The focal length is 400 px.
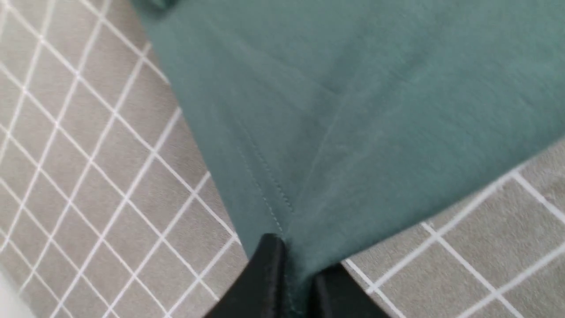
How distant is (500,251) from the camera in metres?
0.199

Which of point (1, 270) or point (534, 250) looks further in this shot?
point (1, 270)

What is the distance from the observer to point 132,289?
315mm

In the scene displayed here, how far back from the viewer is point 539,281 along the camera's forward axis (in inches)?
7.69

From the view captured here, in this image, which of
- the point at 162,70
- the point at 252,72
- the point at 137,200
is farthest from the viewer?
the point at 137,200

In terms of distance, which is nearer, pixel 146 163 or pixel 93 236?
pixel 146 163

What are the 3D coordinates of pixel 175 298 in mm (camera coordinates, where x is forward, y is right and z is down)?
(298, -81, 100)

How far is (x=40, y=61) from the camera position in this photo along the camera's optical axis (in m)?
0.295

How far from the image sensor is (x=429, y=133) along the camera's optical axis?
6.43 inches

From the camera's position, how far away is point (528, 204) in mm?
189

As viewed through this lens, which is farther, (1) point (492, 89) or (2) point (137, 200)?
(2) point (137, 200)

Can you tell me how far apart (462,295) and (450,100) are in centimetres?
11.1

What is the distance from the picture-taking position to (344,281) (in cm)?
8.7

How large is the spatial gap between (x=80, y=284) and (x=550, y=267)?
1.112ft

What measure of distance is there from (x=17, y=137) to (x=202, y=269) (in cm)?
19.4

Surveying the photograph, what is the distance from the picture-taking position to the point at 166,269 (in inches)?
11.63

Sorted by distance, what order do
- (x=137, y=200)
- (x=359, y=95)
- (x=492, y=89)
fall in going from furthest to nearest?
(x=137, y=200) > (x=359, y=95) > (x=492, y=89)

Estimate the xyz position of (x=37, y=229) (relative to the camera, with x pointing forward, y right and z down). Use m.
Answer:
(0.347, -0.214, 0.057)

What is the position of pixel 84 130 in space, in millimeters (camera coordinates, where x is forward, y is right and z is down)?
(295, -147, -25)

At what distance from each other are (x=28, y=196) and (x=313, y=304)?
33.7cm

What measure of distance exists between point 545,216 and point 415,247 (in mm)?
62

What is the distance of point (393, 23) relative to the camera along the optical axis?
169 millimetres

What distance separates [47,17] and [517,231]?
323 millimetres
